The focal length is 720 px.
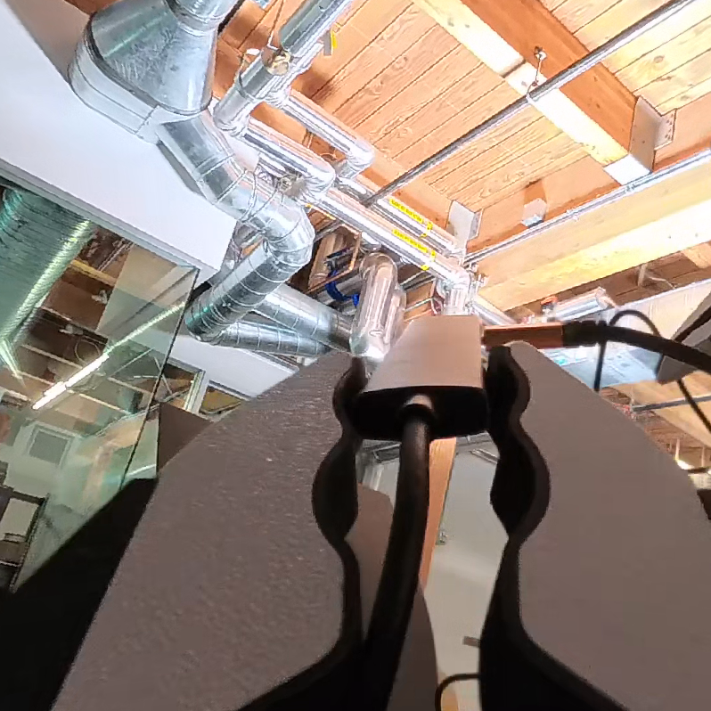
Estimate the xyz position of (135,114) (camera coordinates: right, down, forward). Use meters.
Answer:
(-0.819, -0.925, 2.988)

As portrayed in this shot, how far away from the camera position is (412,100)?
3443 millimetres

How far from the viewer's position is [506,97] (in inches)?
128.31

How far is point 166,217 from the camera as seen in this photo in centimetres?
311.0

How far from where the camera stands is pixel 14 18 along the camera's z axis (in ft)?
9.726

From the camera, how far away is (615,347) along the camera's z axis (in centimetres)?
331.3

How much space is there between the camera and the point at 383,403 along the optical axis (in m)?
0.119

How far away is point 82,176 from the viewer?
2.966m

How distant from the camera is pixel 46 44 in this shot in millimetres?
3002

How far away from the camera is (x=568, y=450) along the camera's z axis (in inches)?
3.79
